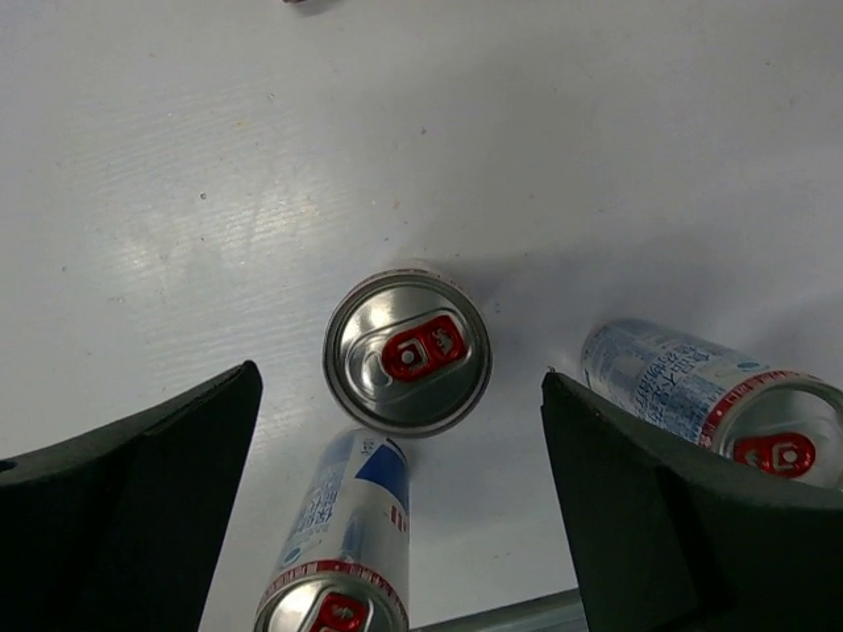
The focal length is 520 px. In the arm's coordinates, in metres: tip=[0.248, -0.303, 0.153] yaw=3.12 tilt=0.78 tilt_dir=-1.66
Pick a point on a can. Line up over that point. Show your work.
Can: at (340, 579)
Going straight down, the gripper lands at: (398, 376)
Gap right in the picture ≈ -0.019 m
Gap up in the picture ≈ -0.069 m
Picture right, in the arm's axes = (cos(yaw), sin(yaw)) = (cos(3.12), sin(3.12)) = (-1.000, 0.022)
Picture up, in the arm's axes = (-sin(yaw), cos(yaw)) = (-0.022, -1.000)
Move = gap right · picture right + gap up · picture up = -0.019 · (-1.000, 0.022) + (-0.069) · (-0.022, -1.000) = (0.021, 0.069) m
Goal = tip + move = (0.248, -0.303) + (0.021, 0.069) = (0.269, -0.234) m
Distance to move = √(0.021² + 0.069²) = 0.072 m
Lined up already (within 0.02 m)? 0.072 ≥ 0.02, so no
